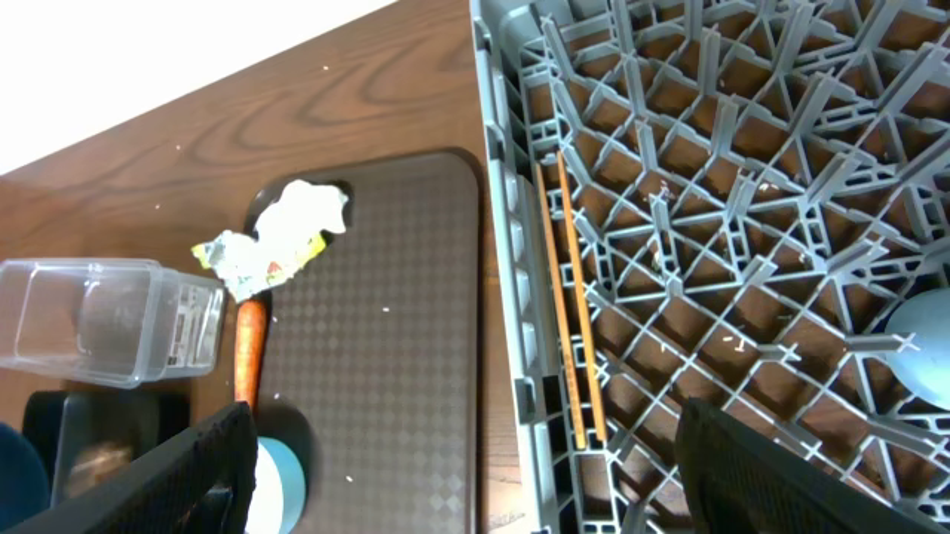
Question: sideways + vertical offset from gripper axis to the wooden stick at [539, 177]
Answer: 5.8 cm to the right, 3.5 cm down

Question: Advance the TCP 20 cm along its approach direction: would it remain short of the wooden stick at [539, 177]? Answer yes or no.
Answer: Yes

